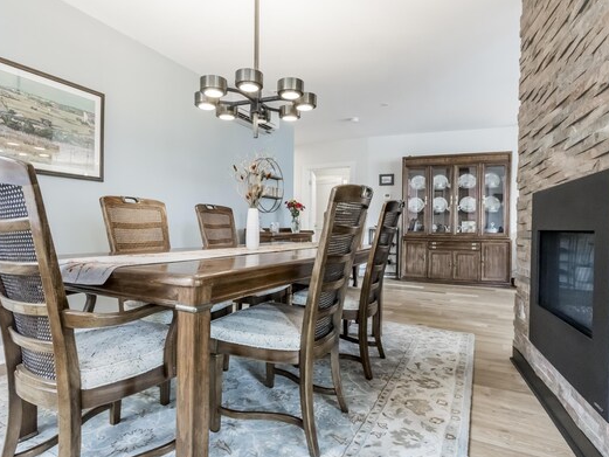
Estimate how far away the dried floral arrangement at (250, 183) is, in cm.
224.2
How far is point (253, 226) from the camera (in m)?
2.262
